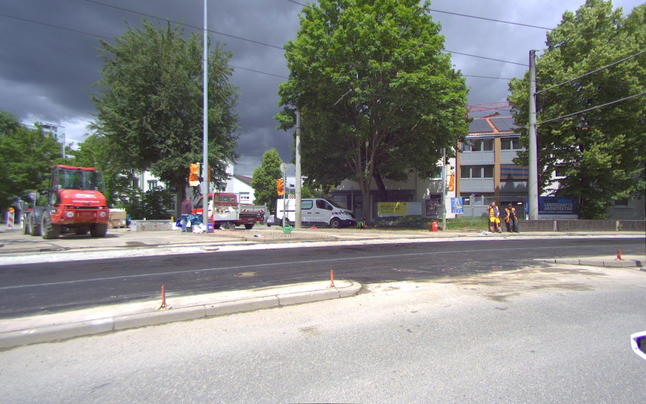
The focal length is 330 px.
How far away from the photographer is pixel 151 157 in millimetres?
32673

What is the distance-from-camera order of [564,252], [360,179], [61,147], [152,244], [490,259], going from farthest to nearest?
[61,147] > [360,179] > [152,244] > [564,252] > [490,259]

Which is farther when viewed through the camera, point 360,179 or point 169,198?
point 169,198

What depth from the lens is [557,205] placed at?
77.2 ft

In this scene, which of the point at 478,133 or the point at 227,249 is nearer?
the point at 227,249

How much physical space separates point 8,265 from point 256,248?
5552mm

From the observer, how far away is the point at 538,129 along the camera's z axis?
21.7m

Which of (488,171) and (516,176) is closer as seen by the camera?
(516,176)

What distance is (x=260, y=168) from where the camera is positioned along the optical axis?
51.4m

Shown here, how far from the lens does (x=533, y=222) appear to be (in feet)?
59.3

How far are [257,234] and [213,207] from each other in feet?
31.6

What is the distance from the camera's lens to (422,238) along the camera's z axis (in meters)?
13.1

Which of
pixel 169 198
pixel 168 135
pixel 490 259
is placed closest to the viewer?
pixel 490 259

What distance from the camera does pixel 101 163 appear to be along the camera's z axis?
3350cm

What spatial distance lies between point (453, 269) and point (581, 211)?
71.0ft

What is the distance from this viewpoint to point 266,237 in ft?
40.9

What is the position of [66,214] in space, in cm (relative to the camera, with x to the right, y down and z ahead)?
(-906, 34, 1160)

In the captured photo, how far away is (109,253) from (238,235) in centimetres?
461

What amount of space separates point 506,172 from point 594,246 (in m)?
22.8

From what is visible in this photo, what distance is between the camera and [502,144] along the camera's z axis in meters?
33.7

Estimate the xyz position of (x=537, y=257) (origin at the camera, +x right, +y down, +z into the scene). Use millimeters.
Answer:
(5643, 1365, 8830)

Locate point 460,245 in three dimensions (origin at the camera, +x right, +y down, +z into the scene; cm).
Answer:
(456, 133, 1122)

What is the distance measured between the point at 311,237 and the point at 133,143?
25.7m
